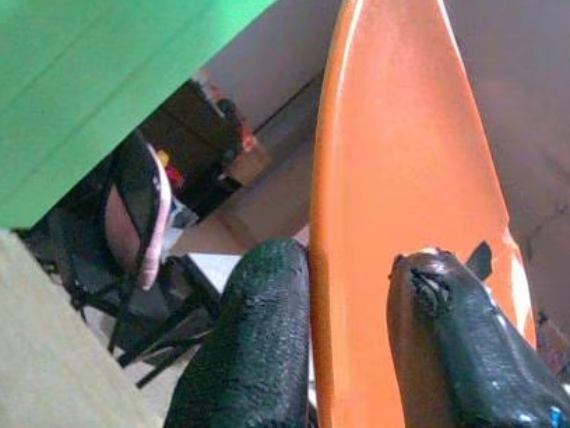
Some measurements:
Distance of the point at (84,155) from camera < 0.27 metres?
No

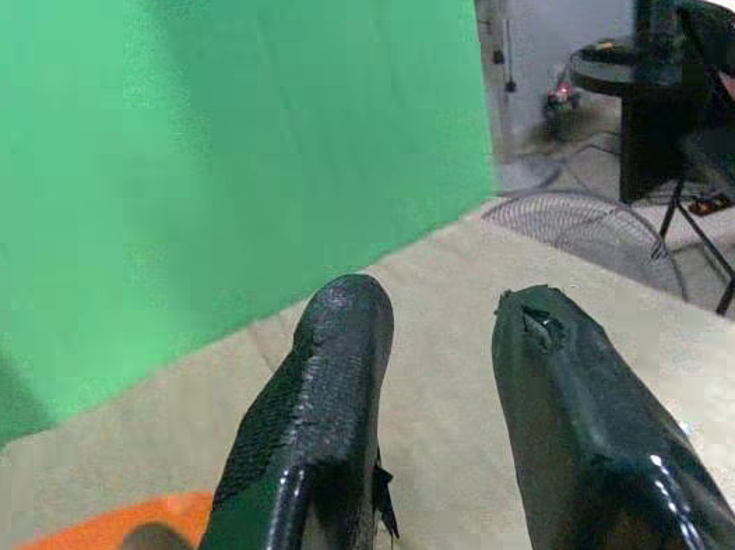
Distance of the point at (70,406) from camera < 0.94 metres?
Yes

